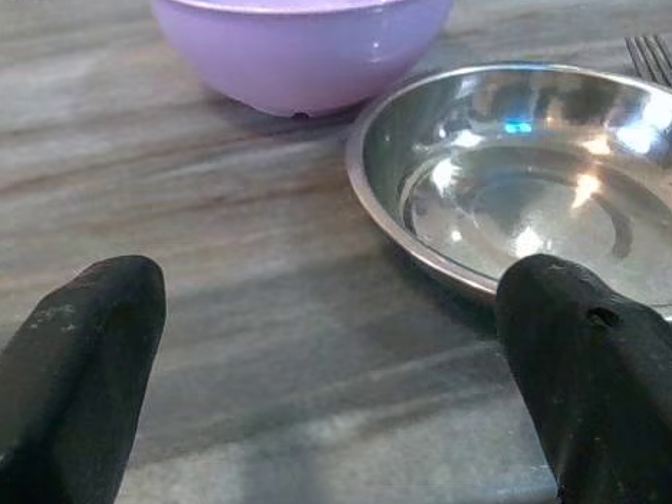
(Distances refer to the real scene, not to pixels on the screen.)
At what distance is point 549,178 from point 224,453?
157 mm

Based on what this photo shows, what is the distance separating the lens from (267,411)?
6.17 inches

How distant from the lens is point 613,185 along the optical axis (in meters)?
0.222

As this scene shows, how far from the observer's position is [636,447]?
0.215 feet

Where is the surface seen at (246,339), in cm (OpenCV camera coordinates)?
(-2.7, 2.6, 17.4)

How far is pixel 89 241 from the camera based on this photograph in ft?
0.674

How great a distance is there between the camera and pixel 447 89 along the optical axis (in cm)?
23.3

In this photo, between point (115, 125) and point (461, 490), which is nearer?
point (461, 490)

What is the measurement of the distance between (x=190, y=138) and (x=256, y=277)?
0.094m

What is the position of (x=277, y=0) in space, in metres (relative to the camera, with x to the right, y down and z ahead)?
(-0.031, -0.130, 0.298)

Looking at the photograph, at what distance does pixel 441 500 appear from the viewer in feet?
0.466

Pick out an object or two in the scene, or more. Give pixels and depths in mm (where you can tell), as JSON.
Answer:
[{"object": "steel dish", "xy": [562, 183], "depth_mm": 225}, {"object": "lilac bowl", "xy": [300, 0]}]

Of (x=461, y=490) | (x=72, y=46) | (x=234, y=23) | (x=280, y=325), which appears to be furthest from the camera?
(x=72, y=46)

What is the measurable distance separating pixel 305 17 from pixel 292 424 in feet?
0.438

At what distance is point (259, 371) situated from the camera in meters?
0.166

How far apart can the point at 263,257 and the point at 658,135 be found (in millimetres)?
152

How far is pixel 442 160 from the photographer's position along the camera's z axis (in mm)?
227

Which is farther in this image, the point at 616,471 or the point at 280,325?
the point at 280,325
